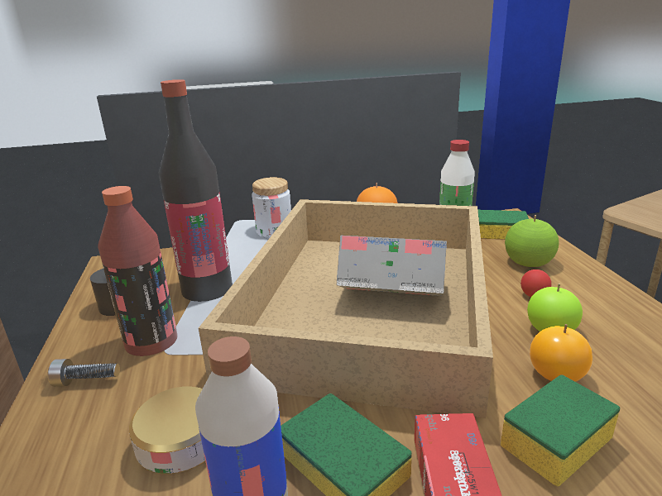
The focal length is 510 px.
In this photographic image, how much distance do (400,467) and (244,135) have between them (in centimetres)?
91.6

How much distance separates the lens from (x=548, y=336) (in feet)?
1.765

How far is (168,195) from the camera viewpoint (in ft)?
2.198

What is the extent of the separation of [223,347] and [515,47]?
2.434 meters

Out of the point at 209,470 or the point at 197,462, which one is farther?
the point at 197,462

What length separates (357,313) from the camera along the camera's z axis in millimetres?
682

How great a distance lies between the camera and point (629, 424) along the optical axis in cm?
49.2

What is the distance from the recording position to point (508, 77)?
242.2 cm

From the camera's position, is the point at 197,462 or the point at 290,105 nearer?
the point at 197,462

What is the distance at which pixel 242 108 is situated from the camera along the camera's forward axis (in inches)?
45.54

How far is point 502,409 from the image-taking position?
1.695 ft

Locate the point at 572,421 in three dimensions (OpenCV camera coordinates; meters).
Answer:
(0.213, 0.153, 0.448)

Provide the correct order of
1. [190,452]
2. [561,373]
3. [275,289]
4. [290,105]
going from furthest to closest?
[290,105] → [275,289] → [561,373] → [190,452]

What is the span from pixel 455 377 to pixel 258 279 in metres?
0.293

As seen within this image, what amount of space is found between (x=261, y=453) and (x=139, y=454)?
0.486 ft

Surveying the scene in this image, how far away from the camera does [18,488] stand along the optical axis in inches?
17.84

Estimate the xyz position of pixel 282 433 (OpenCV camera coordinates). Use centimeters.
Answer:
(-4.4, 16.9, 45.9)
